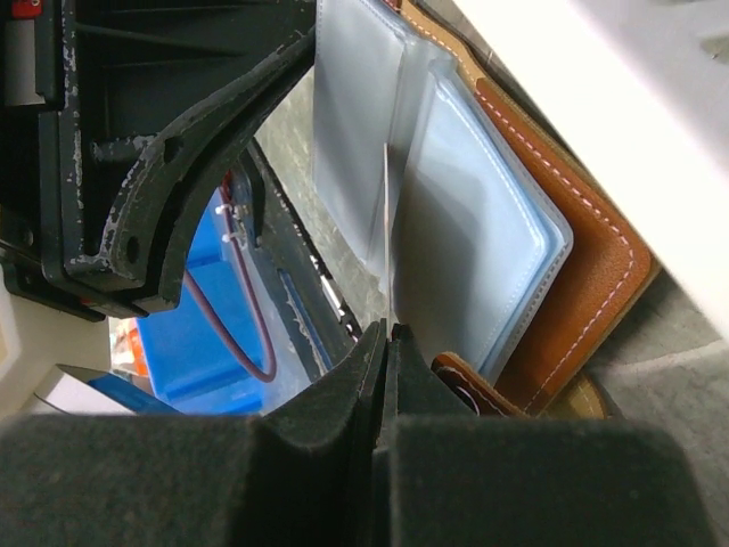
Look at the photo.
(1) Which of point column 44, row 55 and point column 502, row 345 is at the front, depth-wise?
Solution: point column 502, row 345
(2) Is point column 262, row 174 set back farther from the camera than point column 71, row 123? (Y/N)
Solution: Y
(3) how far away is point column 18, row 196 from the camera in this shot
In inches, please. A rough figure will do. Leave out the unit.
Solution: 5
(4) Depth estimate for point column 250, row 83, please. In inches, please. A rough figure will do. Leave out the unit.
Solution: 7
